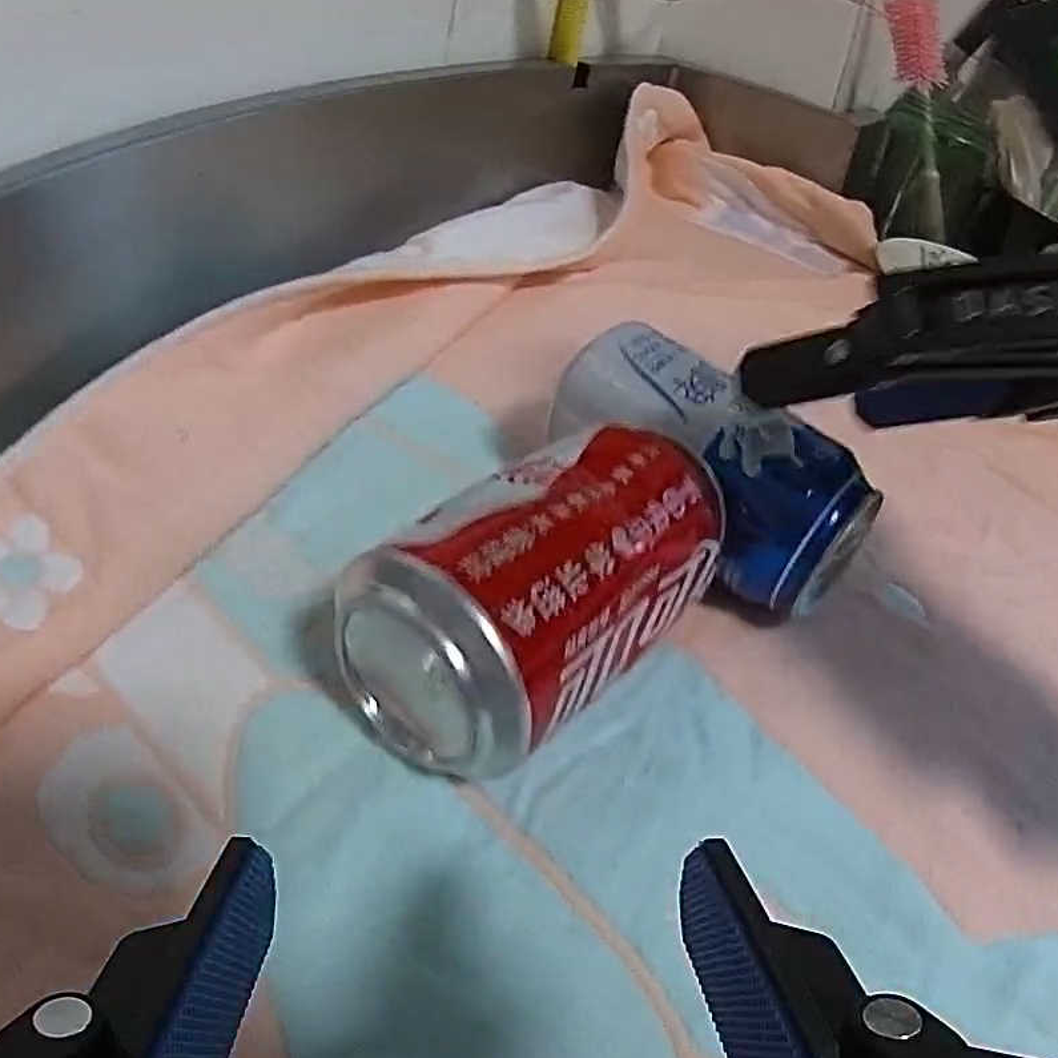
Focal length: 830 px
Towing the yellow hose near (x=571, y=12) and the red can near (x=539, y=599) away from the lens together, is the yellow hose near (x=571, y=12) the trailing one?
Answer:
no
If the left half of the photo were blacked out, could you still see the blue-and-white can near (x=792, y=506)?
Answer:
yes
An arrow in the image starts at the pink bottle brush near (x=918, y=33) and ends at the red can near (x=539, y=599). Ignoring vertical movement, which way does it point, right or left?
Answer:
left
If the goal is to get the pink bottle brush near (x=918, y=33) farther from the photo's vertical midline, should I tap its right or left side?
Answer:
left
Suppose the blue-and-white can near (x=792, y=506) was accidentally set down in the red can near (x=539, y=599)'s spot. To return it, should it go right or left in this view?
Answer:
right
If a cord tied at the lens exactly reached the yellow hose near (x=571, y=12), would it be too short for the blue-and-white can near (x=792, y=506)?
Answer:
no
